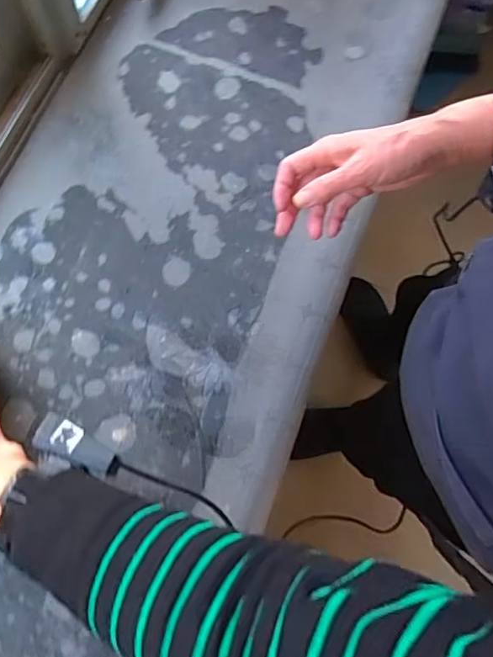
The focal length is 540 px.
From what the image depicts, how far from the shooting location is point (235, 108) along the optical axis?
2.129 ft

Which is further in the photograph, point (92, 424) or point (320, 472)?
point (320, 472)

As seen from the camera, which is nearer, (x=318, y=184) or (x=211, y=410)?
(x=318, y=184)

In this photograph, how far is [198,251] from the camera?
2.019ft

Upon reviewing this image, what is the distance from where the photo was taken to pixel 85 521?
374 mm

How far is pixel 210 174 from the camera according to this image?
2.066ft

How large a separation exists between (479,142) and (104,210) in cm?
39.6

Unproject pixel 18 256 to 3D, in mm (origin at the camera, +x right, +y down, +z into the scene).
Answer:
(-267, -83, 597)

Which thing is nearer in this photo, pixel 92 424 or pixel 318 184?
pixel 318 184

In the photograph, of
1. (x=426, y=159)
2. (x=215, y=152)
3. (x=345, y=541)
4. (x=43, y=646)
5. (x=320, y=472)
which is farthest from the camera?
(x=320, y=472)

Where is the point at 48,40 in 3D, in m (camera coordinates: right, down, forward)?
(-0.246, -0.357, 0.595)

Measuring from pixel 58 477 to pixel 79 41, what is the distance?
20.93 inches

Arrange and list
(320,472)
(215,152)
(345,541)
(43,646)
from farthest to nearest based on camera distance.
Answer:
(320,472) > (345,541) > (215,152) > (43,646)

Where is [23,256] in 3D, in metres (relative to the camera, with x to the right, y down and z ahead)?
(-0.262, -0.083, 0.597)

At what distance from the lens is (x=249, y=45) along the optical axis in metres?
0.66

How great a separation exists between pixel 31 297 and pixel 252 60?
411mm

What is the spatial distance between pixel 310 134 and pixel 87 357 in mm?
378

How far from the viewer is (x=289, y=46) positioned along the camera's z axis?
0.67 metres

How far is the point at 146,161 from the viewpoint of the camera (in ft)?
2.06

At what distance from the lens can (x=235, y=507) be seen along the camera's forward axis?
57.0 centimetres

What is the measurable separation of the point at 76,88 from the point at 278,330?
0.39 metres

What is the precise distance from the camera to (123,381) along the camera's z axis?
0.59 m

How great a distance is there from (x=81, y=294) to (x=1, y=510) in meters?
0.26
